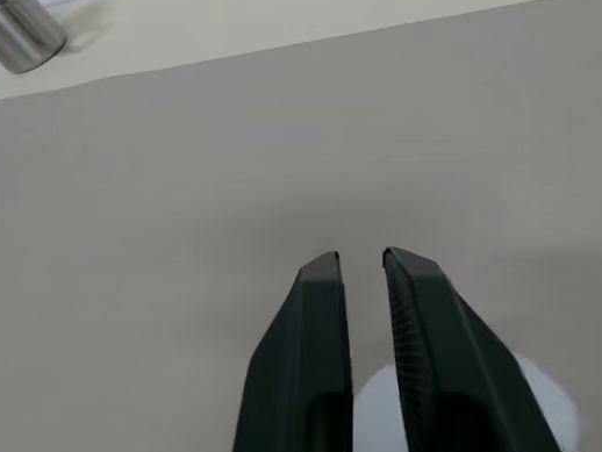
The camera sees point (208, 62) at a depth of 341 millimetres.
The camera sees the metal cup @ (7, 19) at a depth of 403 millimetres.
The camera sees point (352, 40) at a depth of 297 millimetres.
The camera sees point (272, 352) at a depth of 68 millimetres.
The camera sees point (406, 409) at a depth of 74 millimetres.
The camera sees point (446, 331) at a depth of 67 millimetres.
